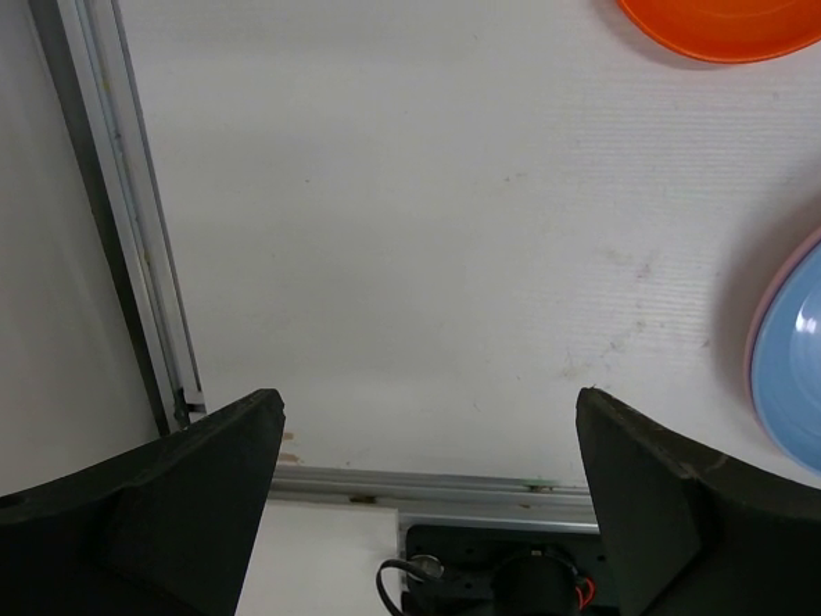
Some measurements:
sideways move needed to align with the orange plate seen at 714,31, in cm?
right by 13.1 cm
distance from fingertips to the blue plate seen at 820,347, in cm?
26.4 cm
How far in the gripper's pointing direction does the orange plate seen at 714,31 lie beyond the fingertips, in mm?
186 mm
